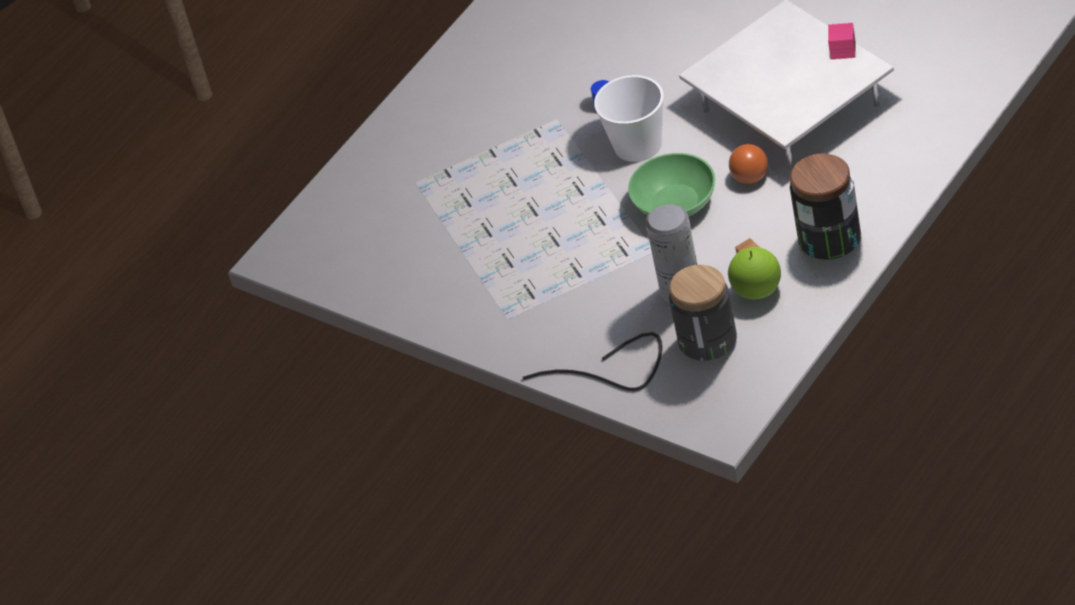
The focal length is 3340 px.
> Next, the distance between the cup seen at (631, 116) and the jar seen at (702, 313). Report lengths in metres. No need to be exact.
0.4
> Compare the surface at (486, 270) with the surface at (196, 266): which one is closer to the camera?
surface at (486, 270)
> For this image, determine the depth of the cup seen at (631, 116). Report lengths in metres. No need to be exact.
4.4
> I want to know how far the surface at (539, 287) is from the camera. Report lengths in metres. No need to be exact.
4.2
